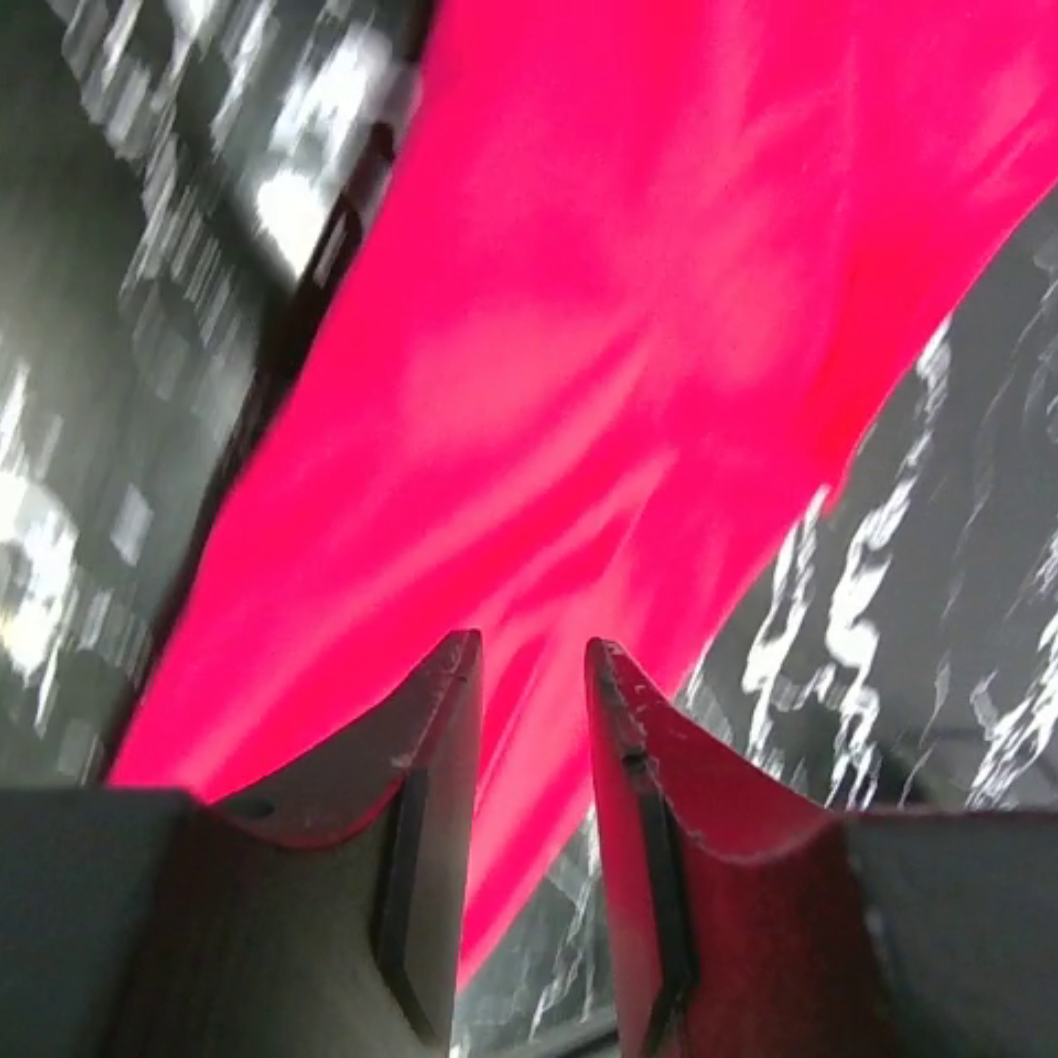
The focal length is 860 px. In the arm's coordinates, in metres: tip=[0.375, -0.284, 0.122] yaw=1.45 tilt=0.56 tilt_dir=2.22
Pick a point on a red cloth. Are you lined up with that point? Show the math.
Red cloth: pixel (677, 230)
Where the gripper would land: (393, 457)
Error right in the image ≈ 0.083 m
Error up in the image ≈ 0.052 m
Image right, in the arm's axes = (cos(yaw), sin(yaw)) = (cos(1.45), sin(1.45)) = (0.121, 0.993)
Image up, in the arm's axes = (-sin(yaw), cos(yaw)) = (-0.993, 0.121)
Move = error right · image right + error up · image up = 0.083 · (0.121, 0.993) + 0.052 · (-0.993, 0.121) = (-0.042, 0.089) m
Target = tip + move = (0.375, -0.284) + (-0.042, 0.089) = (0.333, -0.195) m
Length of the move = √((-0.042)² + 0.089²) = 0.098 m
Lined up (within 0.02 m)? 0.098 ≥ 0.02, so no
